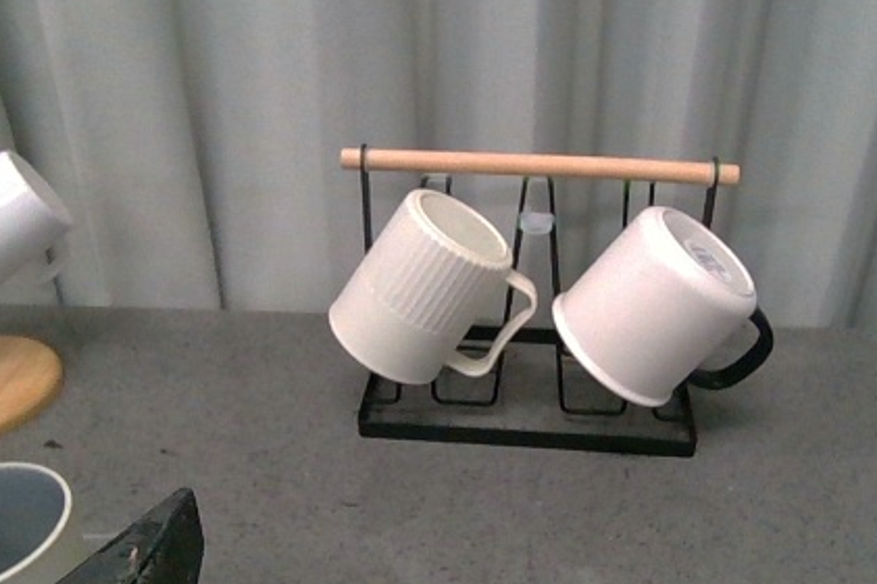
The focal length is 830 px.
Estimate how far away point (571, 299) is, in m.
0.508
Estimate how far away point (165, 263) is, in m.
0.691
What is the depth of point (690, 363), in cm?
49.0
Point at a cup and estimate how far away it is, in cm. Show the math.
Pixel: (436, 268)
Edges: (384, 377), (490, 224)
Size in pixels = √((490 − 384)² + (377 − 224)²) = 186 px
Physical size ≈ 11.5 cm
Depth = focal length × physical size / size in pixels = 830 × 11.5 / 186 = 51.3 cm
